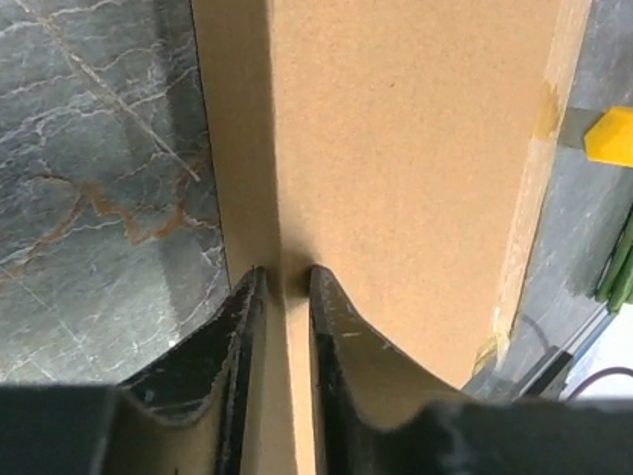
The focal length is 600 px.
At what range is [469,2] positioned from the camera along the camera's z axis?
140 millimetres

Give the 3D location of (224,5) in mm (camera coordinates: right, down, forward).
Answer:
(-18, -45, 112)

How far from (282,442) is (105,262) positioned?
8.1 centimetres

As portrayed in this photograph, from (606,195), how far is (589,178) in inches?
2.80

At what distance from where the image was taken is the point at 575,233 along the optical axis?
455 millimetres

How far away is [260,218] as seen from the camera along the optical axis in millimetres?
137

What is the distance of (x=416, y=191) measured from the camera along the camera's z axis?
0.537 feet

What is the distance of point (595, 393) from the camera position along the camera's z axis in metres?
0.83

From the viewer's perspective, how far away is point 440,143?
16.1 cm

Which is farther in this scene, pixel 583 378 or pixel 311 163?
pixel 583 378

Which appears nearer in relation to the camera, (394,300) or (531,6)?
(531,6)

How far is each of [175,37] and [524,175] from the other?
137 mm

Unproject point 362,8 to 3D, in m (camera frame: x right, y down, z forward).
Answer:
(0.009, -0.045, 0.116)

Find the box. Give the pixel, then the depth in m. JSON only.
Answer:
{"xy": [407, 98], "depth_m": 0.141}

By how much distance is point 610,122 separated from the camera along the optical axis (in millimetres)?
212

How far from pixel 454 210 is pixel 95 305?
10.8 cm

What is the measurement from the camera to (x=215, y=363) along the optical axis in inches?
3.47

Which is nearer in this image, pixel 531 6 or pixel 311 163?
pixel 311 163
